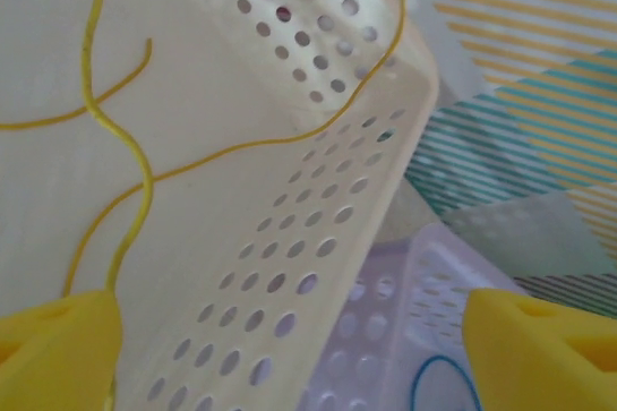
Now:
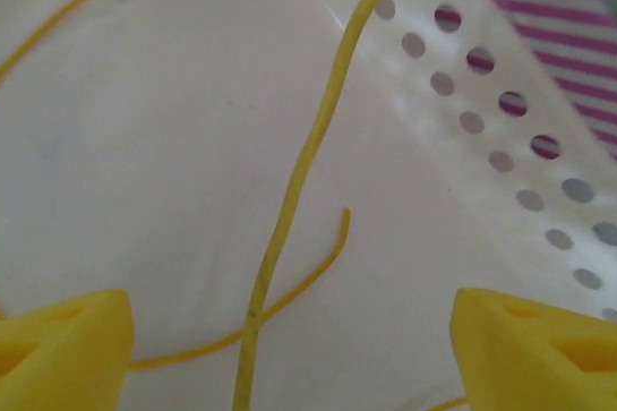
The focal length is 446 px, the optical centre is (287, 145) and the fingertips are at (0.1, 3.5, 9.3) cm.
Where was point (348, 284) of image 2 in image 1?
[154, 83]
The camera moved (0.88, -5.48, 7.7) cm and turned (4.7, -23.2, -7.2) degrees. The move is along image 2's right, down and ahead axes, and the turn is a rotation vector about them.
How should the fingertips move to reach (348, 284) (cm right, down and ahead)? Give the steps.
Match in image 1: (154, 83)
Lens distortion: small
Corrected for the turn = (154, 83) rotated by (-4.7, 23.2, 7.2) degrees = (345, 117)
Disparity in y = 117 - 284 = -167 px
Pixels from centre = 117 - 145 = -28 px
Depth = (focal length × move down - pixels from centre × move ahead) / disparity = (446 × (-5.48) - (-28) × 7.7) / (-167) = (-2444.08 - (-215.6)) / (-167) = -2228.48 / (-167) = 13.3 cm
Right of the camera = (x - centre x) × depth / focal length = (348 - 287) × 13.3 / 446 = 1.8 cm
Down from the camera = (y - centre y) × depth / focal length = (284 - 145) × 13.3 / 446 = 4.1 cm
From the fingertips = (right, down, depth) - fingertips = (1.8, 4.1, 13.3) - (0.1, 3.5, 9.3) = (1.7, 0.6, 4.0) cm
Would closing now pinch that exact spot? no
